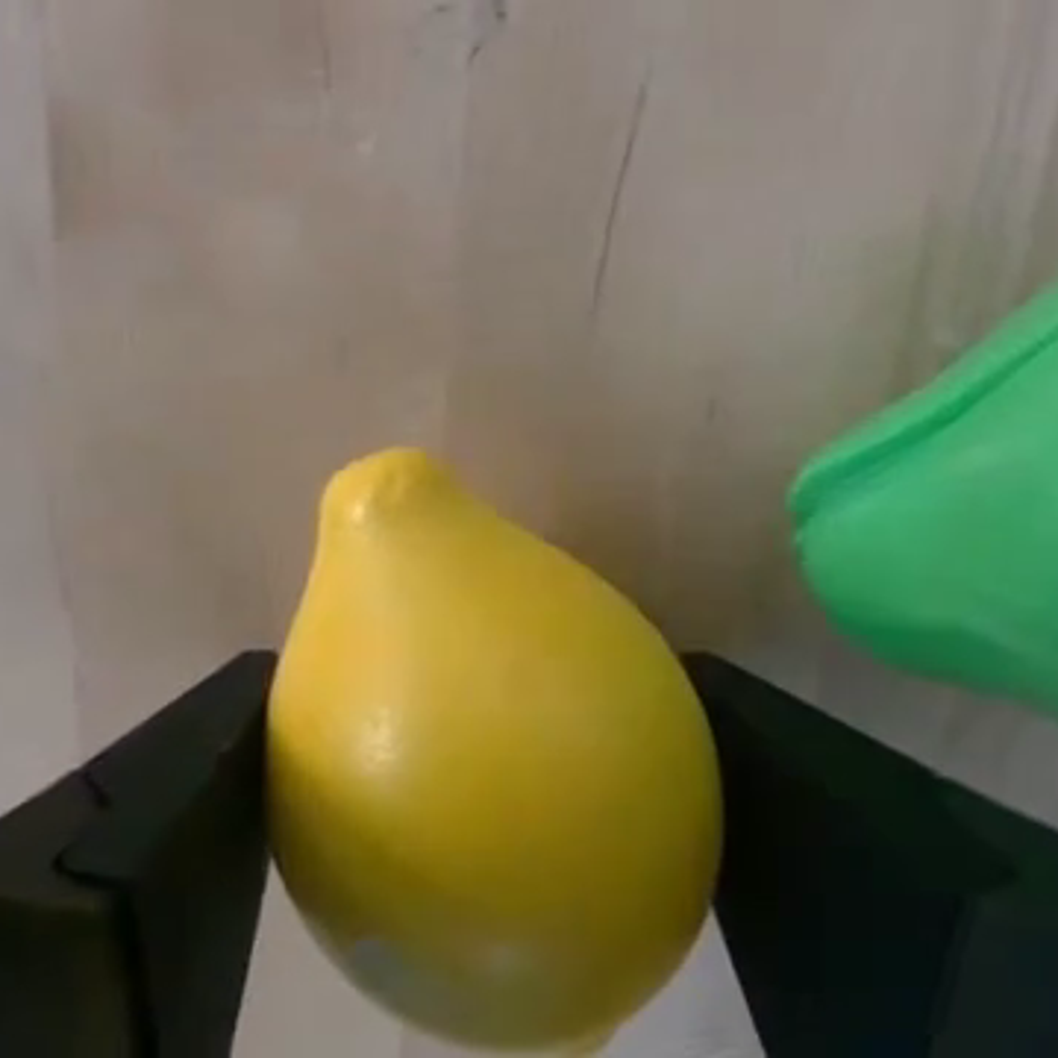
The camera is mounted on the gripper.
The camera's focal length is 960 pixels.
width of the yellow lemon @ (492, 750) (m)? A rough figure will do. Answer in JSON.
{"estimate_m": 0.05}
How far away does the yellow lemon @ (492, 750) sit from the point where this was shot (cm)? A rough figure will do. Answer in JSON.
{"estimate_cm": 8}
